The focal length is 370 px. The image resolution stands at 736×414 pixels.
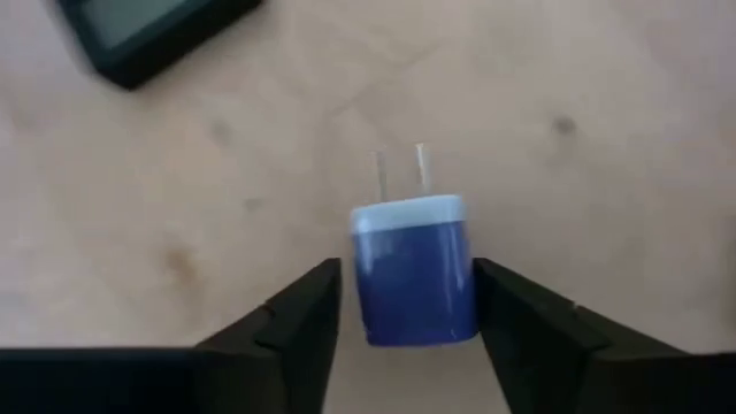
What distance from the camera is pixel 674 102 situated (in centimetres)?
11.1

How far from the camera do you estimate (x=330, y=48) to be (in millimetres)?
126

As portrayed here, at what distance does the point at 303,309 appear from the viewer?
7.2cm

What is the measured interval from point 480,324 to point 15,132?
175 mm

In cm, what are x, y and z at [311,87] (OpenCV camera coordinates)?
(-2.0, -4.1, 12.5)

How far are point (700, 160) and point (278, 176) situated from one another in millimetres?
128

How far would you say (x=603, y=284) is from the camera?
4.20 inches

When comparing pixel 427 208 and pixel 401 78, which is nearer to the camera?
pixel 427 208

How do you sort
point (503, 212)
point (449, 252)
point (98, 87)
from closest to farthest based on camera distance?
point (449, 252), point (503, 212), point (98, 87)

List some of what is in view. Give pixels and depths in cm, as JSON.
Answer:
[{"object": "small blue-and-white plug adapter", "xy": [414, 269], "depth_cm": 8.5}]

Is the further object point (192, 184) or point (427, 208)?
point (192, 184)

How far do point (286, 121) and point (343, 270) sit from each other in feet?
0.174

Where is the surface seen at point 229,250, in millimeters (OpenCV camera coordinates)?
(-46, 14, 121)

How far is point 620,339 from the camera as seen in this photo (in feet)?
0.198

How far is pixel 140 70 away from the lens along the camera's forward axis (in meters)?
0.124

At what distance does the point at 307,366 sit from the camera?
2.79 inches

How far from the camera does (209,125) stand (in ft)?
0.419
